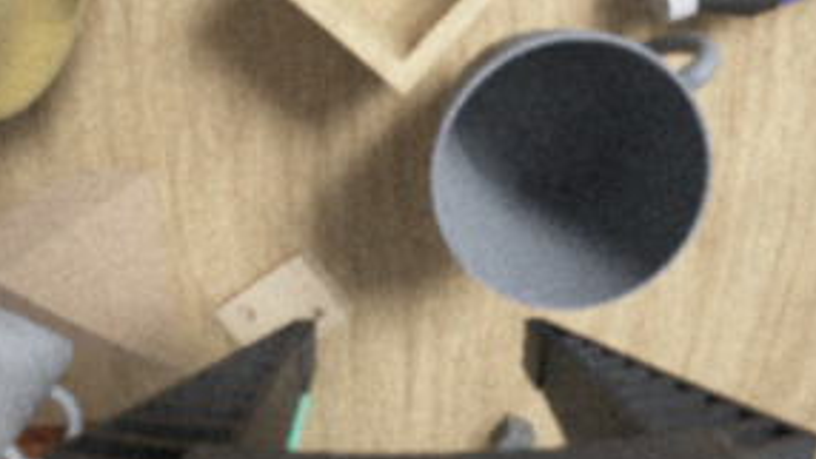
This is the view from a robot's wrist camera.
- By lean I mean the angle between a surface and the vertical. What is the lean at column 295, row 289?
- 90°.
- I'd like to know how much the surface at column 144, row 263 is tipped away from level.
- 90°.
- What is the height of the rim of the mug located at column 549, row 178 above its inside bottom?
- 4 in.
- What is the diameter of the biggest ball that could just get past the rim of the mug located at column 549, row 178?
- 4 in.
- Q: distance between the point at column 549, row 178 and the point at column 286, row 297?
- 6 in.
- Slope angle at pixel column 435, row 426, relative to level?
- 0°.
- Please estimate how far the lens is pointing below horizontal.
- 68°.
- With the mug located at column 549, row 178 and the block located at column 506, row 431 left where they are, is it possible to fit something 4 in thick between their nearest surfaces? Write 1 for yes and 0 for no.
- 1
